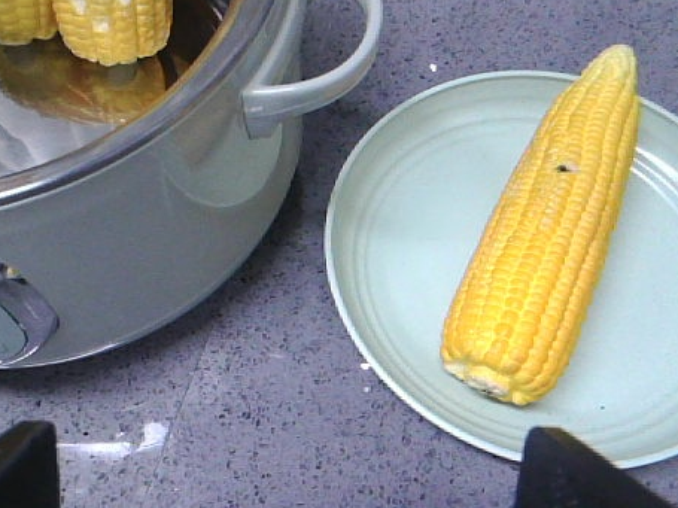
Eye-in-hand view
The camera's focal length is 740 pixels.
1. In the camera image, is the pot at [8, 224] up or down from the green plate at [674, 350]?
Up.
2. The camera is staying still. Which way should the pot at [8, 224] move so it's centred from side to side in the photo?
Right.
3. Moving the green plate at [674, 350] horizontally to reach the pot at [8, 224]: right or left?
Left.
